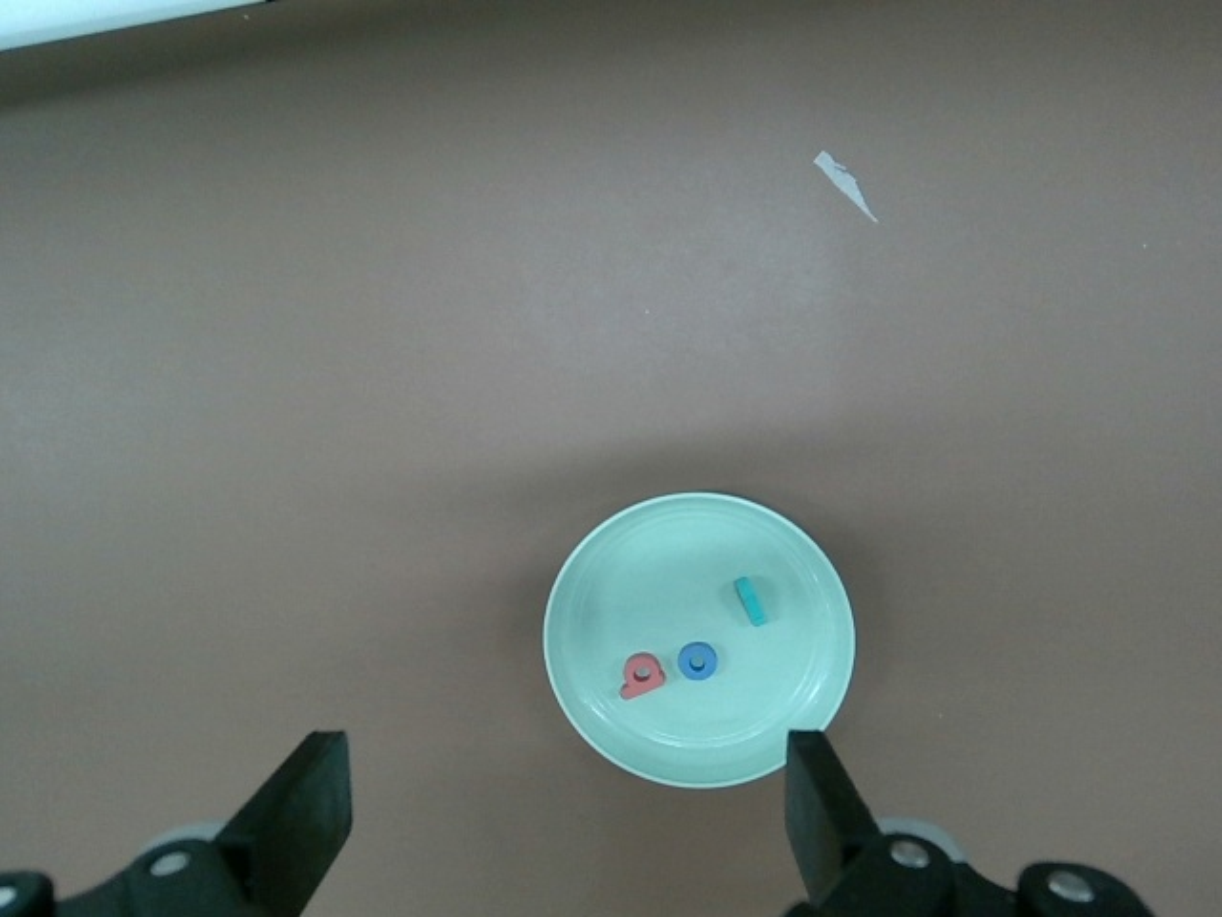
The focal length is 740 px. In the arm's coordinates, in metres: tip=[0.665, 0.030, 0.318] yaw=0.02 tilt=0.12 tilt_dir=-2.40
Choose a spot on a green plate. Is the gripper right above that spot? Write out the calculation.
Green plate: at (646, 583)
Going straight down, the gripper lands at: (646, 478)
Error right in the image: about 0.000 m
Error up in the image: about -0.069 m
Image right, in the arm's axes = (cos(yaw), sin(yaw)) = (cos(0.02), sin(0.02)) = (1.000, 0.020)
Image up, in the arm's axes = (-sin(yaw), cos(yaw)) = (-0.020, 1.000)
Move = error right * image right + error up * image up = 0.000 * (1.000, 0.020) + (-0.069) * (-0.020, 1.000) = (0.001, -0.069) m
New position = tip + move = (0.665, 0.030) + (0.001, -0.069) = (0.666, -0.039) m
Length of the move = sqrt(0.001^2 + (-0.069)^2) = 0.069 m
Lined up (within 0.02 m)? 0.069 >= 0.02, so no
